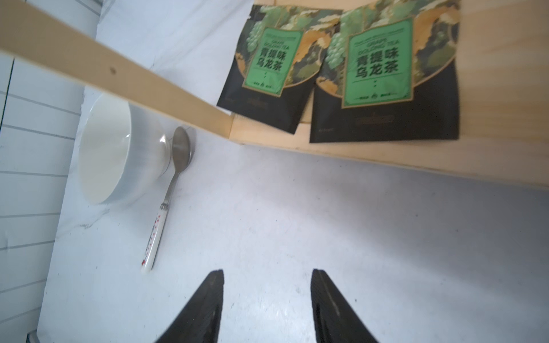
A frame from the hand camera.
Pushing the printed white handle from its left side in the image, would it travel toward the edge or the middle of the photo?
Answer: the middle
Which half of the picture (right or left) would you mask so that the part of the white ceramic bowl at (x=109, y=149) stays visible?
Answer: right
